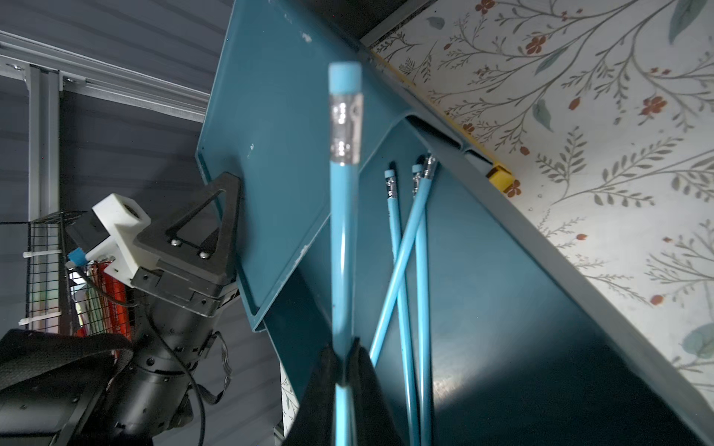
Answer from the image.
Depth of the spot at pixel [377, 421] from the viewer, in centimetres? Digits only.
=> 6
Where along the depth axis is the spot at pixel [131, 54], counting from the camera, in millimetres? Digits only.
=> 420
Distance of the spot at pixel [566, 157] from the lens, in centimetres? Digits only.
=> 23
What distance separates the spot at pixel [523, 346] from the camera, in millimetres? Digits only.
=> 135
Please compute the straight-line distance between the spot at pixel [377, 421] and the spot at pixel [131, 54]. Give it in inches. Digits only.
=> 24
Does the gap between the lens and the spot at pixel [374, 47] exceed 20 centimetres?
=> Yes
